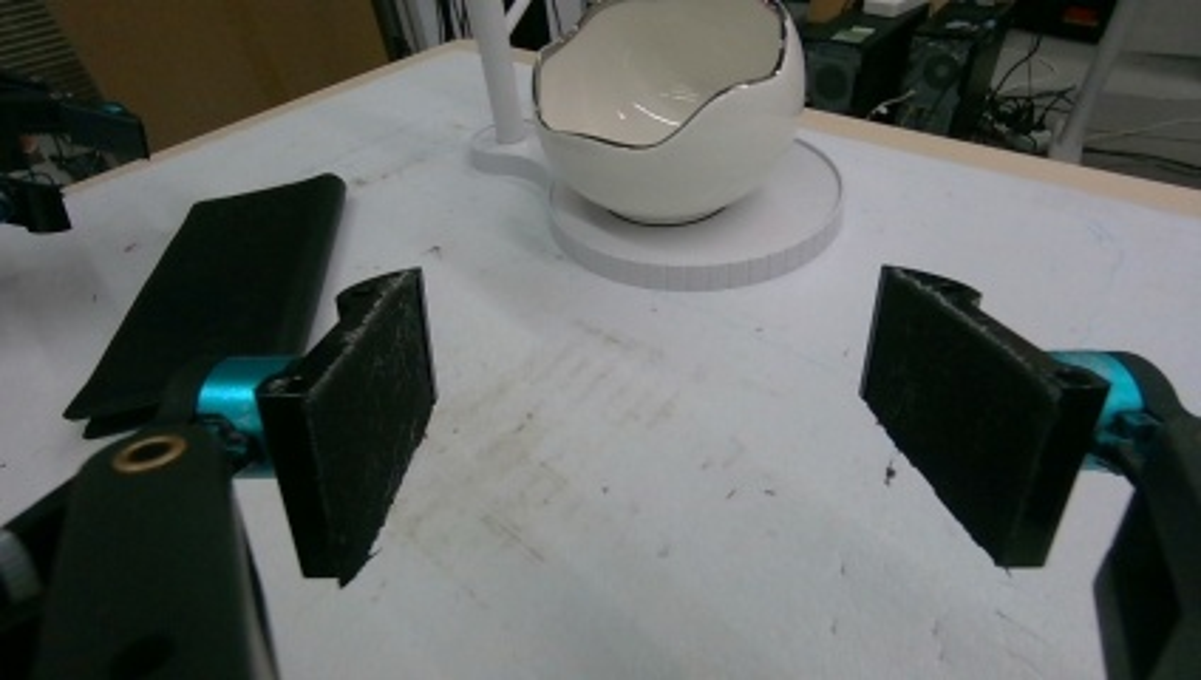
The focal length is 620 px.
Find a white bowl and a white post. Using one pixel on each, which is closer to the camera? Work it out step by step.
White bowl: pixel (669, 83), depth ~ 35.1 cm
White post: pixel (505, 94), depth ~ 40.1 cm
Depths: 35.1 < 40.1
Answer: white bowl
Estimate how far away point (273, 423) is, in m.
0.069
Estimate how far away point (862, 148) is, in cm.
39.4
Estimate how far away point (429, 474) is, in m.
0.234
